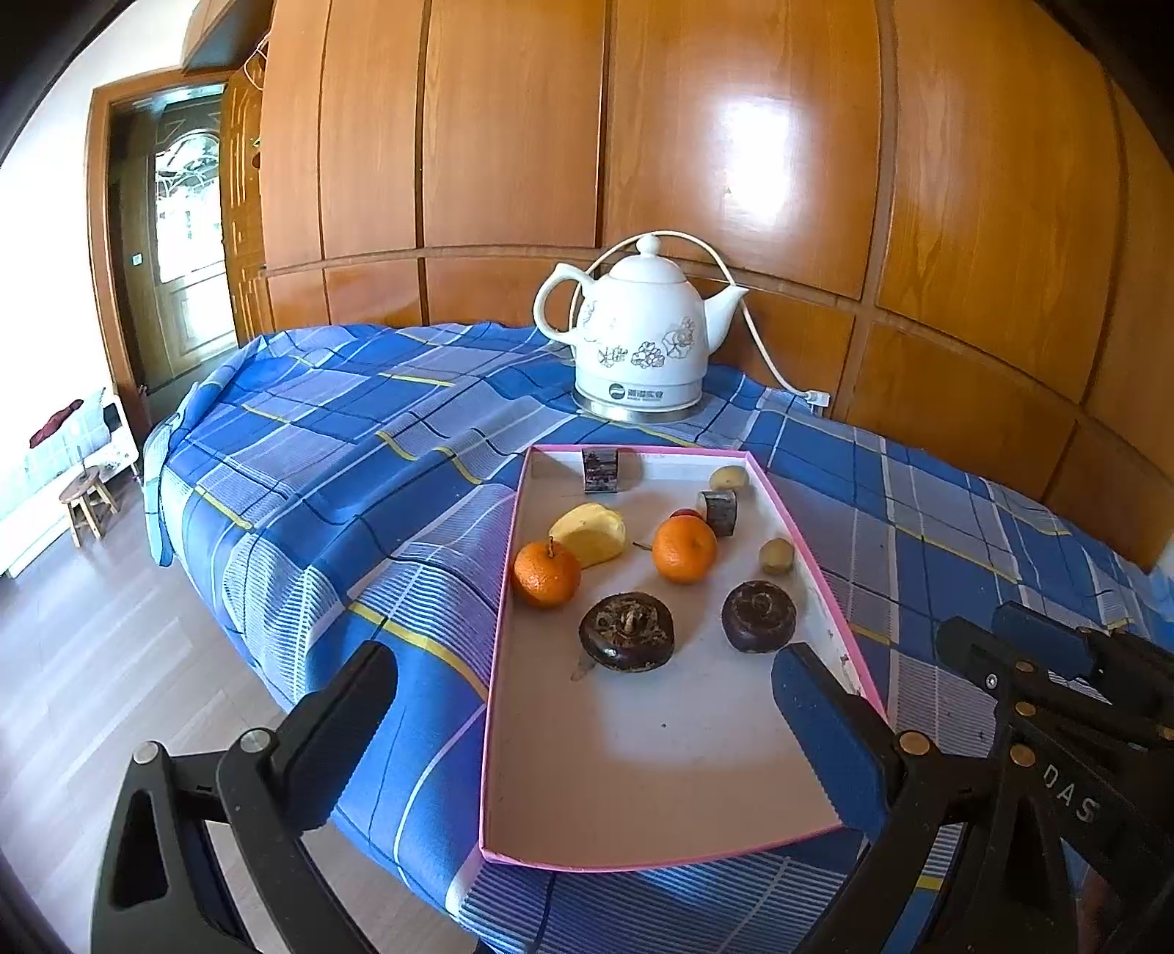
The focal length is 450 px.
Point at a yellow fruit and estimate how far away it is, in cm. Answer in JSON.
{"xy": [588, 534], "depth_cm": 28.9}
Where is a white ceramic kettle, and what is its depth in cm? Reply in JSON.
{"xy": [637, 342], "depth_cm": 42.5}
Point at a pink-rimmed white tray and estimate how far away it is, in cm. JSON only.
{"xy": [660, 763], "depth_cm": 18.7}
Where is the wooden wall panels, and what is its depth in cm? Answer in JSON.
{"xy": [734, 147], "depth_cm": 41.5}
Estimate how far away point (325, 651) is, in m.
0.228
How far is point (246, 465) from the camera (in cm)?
39.1
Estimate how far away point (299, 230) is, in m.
0.835
